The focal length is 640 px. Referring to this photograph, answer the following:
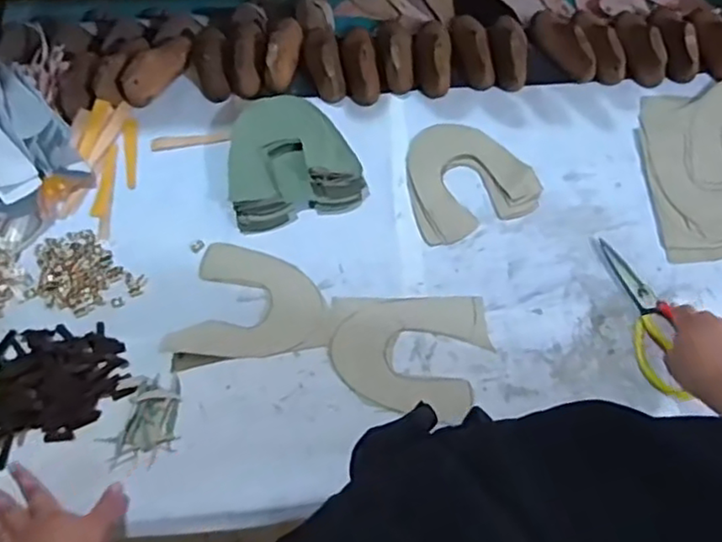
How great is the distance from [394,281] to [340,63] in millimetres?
349

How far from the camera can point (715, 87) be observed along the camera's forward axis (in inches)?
36.10

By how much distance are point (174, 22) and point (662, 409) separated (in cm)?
94.7

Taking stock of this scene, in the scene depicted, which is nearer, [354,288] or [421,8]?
[354,288]

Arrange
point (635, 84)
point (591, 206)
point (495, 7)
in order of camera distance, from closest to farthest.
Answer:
point (591, 206) → point (635, 84) → point (495, 7)

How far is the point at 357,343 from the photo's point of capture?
77.4cm

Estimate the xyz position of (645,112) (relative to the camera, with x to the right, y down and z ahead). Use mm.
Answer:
(403, -224, 908)

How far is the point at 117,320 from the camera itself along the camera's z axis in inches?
31.57

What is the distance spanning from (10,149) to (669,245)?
84.9 cm

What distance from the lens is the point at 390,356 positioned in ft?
2.508

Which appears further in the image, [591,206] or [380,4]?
[380,4]

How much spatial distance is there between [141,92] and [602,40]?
669 mm

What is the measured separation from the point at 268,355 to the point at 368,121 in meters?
0.375

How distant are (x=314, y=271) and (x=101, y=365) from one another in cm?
28.0

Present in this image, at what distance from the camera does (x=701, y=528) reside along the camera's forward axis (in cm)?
27.2

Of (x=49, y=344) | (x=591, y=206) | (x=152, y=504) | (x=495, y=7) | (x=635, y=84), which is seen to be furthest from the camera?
(x=495, y=7)

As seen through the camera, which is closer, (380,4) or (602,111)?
(602,111)

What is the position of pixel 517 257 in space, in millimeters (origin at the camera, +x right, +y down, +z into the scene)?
(201, -17, 822)

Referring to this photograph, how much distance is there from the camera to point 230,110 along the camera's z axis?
0.936 metres

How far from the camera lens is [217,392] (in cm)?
75.4

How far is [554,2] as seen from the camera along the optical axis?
122.4 cm

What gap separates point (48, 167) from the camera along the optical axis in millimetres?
843

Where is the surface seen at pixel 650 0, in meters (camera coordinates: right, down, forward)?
(0.541, -0.506, 1.202)
